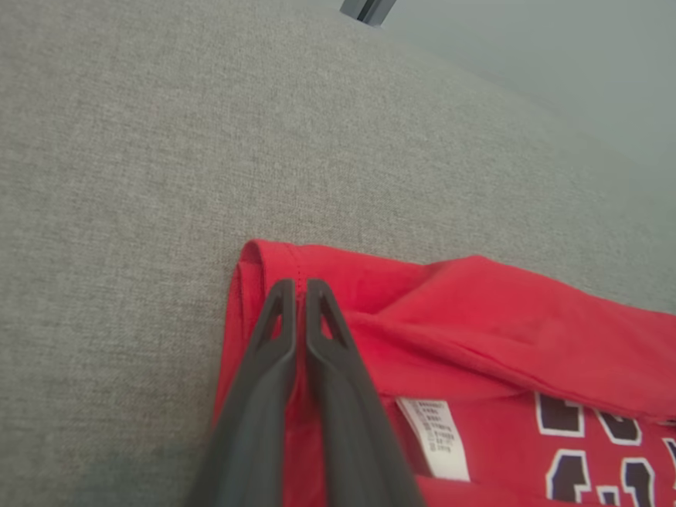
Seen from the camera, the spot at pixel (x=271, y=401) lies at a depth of 69 millimetres.
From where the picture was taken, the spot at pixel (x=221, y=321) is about 125 millimetres away.
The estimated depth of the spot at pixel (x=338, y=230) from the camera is 167 millimetres.
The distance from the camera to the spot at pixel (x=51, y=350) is 99 millimetres.
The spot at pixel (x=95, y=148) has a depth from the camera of 133 millimetres.
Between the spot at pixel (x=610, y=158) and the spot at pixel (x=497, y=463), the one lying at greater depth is the spot at pixel (x=610, y=158).
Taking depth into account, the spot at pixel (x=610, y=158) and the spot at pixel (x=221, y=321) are 437 millimetres apart.
